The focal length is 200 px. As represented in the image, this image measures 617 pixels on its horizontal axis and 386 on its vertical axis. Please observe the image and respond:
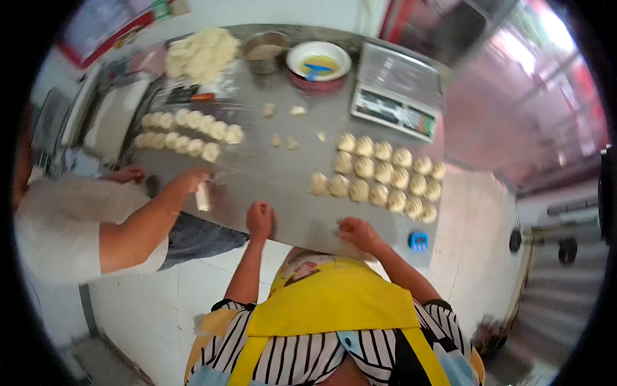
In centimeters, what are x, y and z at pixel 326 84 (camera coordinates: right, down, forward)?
(4.9, -44.2, 70.4)

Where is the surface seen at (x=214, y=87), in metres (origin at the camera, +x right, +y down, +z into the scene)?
(-0.422, -0.456, 0.671)

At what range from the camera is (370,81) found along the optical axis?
1.949ft

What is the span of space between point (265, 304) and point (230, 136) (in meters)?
0.548

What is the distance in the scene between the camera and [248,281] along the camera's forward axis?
42.8cm

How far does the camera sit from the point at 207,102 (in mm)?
657

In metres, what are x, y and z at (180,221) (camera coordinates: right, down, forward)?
(-0.479, 0.094, 0.584)

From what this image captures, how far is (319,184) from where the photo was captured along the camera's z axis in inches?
23.28

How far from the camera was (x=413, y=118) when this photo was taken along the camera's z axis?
0.609m

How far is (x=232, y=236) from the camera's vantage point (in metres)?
1.091

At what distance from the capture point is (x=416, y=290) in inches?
14.64

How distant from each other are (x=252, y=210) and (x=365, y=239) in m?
0.320

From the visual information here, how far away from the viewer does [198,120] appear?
616mm

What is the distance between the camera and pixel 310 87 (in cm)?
71.5

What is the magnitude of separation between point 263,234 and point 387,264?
0.331 meters

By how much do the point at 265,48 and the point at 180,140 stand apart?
49.3 centimetres

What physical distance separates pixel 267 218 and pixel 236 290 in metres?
0.230
